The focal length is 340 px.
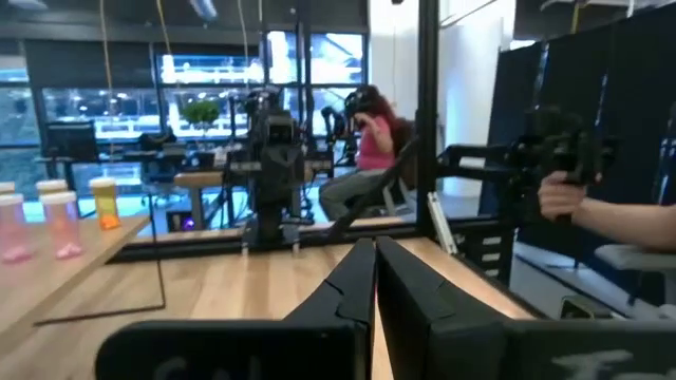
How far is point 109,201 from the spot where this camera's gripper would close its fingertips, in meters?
0.427

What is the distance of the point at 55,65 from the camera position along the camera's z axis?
11.632 ft

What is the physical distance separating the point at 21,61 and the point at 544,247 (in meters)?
5.376

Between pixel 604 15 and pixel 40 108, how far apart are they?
5593 mm

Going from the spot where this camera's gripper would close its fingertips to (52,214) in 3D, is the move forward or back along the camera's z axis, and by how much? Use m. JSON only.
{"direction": "forward", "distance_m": 0.205}

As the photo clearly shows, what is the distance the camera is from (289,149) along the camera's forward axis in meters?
0.584

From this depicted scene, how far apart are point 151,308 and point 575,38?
3.146m

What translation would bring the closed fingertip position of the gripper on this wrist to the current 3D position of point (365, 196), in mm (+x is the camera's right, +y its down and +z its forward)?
(45, -11, 665)

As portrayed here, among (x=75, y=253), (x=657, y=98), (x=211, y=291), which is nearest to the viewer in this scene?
(x=75, y=253)

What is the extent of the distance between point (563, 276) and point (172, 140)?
3988mm

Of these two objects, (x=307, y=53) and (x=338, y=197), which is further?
(x=307, y=53)

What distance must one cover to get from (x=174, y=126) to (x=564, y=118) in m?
3.976

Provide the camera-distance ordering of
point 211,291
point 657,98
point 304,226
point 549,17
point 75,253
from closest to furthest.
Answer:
point 75,253 → point 211,291 → point 304,226 → point 657,98 → point 549,17

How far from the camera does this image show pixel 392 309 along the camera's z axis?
82mm

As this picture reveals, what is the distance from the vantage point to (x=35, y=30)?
11.357 ft

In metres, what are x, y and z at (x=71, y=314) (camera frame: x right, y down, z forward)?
(-0.401, 0.179, 0.502)

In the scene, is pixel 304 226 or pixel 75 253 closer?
pixel 75 253

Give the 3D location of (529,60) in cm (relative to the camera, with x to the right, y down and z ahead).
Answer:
(156.5, -110.4, 282.1)

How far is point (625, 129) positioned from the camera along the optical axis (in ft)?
7.222

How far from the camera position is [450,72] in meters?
3.838

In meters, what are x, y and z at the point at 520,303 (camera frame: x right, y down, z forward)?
(0.267, 0.165, 0.507)

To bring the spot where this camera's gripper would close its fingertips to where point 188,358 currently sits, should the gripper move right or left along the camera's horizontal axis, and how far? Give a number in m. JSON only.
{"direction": "left", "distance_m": 0.027}

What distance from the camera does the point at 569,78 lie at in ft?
8.400

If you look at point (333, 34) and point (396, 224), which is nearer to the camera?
point (396, 224)

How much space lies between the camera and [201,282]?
602 mm

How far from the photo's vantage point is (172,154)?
3.906m

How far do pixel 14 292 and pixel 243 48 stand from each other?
4.130 metres
